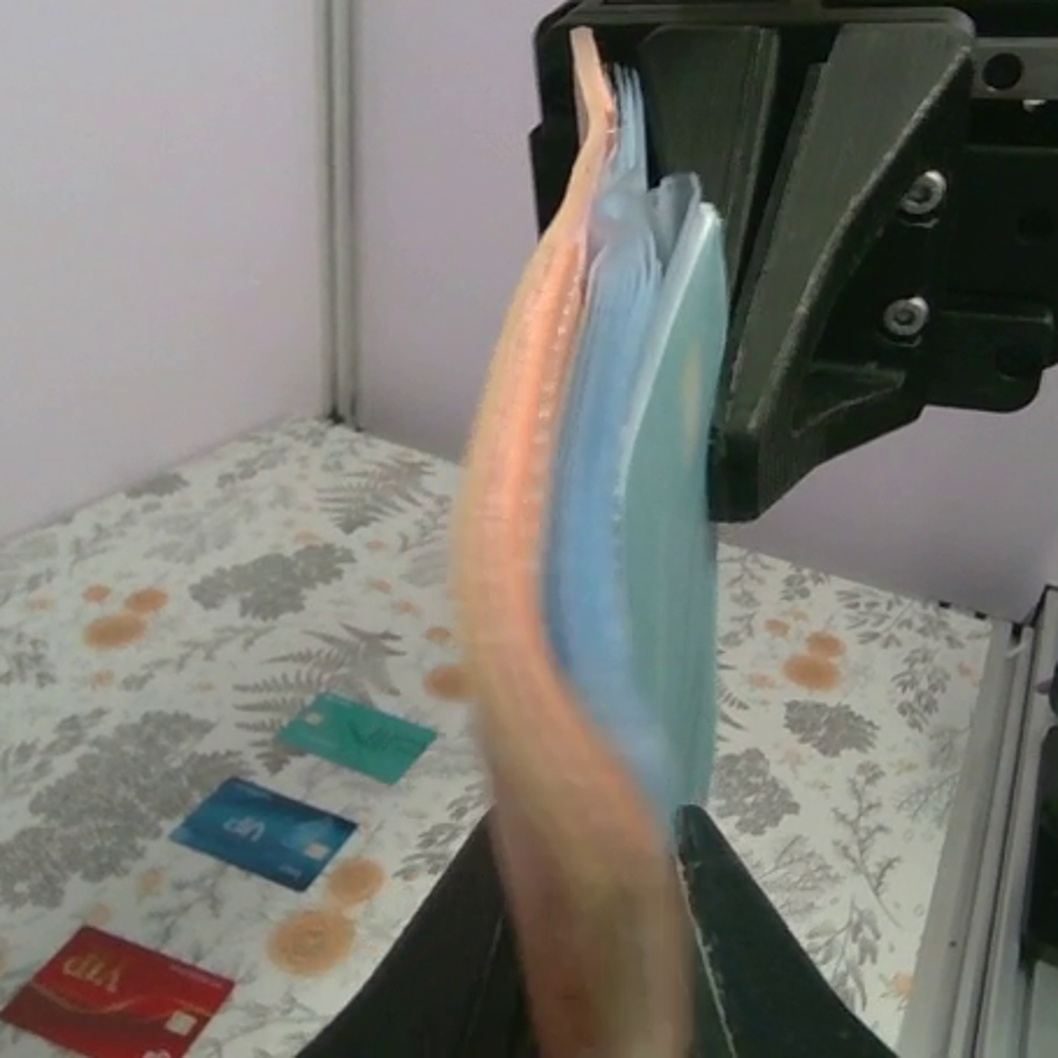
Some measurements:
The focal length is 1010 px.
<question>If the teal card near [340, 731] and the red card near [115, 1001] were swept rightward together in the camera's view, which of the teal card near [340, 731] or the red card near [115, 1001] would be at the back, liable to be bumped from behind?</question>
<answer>The red card</answer>
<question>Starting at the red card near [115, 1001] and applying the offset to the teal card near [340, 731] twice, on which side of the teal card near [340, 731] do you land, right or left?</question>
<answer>Right</answer>
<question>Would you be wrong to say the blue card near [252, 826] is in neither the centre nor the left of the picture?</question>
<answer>Yes</answer>
